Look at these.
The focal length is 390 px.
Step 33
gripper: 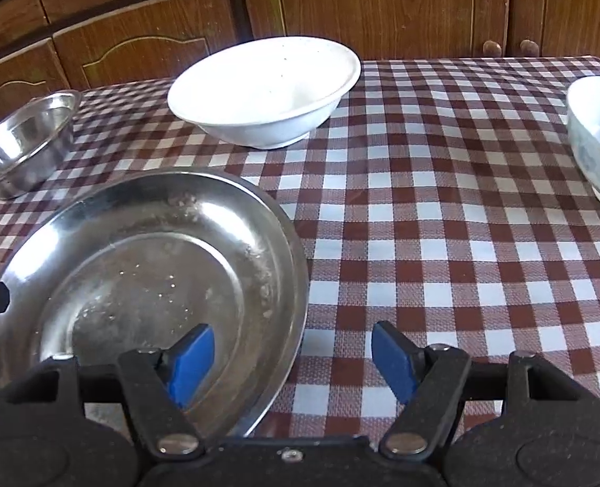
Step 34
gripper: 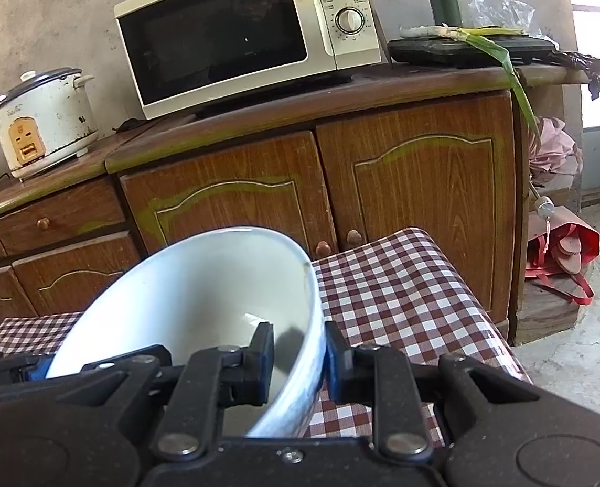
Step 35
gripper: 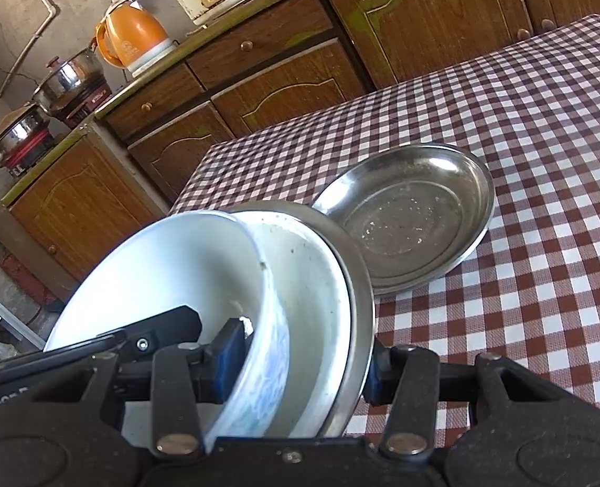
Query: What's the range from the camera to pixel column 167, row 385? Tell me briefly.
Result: 7.5 centimetres or so.
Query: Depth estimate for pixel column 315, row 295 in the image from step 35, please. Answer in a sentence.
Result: It's roughly 12.3 centimetres from the lens.
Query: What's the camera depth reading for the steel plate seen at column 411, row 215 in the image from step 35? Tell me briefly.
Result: About 39.6 centimetres from the camera.
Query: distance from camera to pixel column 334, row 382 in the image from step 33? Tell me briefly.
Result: Looks like 17.2 centimetres.
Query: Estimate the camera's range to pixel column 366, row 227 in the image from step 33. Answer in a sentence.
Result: The depth is 23.4 centimetres.
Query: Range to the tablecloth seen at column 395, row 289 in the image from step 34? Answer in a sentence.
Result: I'd say 53.7 centimetres.
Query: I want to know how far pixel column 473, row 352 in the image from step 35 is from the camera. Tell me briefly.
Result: Estimated at 26.4 centimetres.
